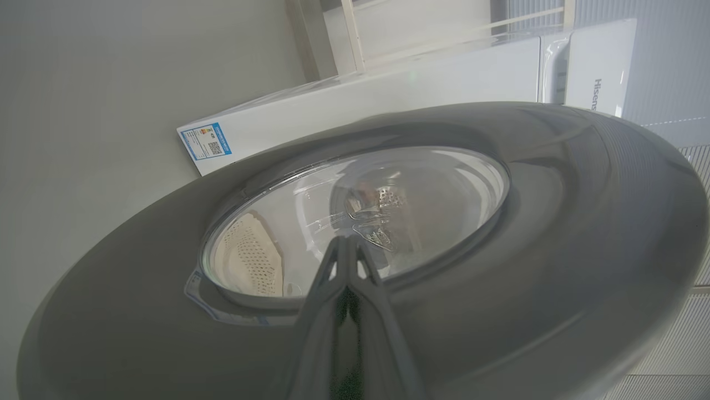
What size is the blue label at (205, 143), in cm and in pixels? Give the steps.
Actual size ~ 7.2 cm
Edge pixels: (201, 127), (209, 158)
Apparent size = sqrt((209 - 201)**2 + (158 - 127)**2) = 32 px
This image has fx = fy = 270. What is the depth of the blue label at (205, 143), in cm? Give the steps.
Distance from the camera = focal length * actual size / apparent size = 270 * 7.2 / 32 = 60.8 cm
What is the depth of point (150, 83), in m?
0.523
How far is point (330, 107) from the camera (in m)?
0.473
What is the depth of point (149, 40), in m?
0.526
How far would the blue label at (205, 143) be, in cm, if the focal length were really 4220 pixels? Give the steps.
Distance from the camera = focal length * actual size / apparent size = 4220 * 7.2 / 32 = 949.5 cm
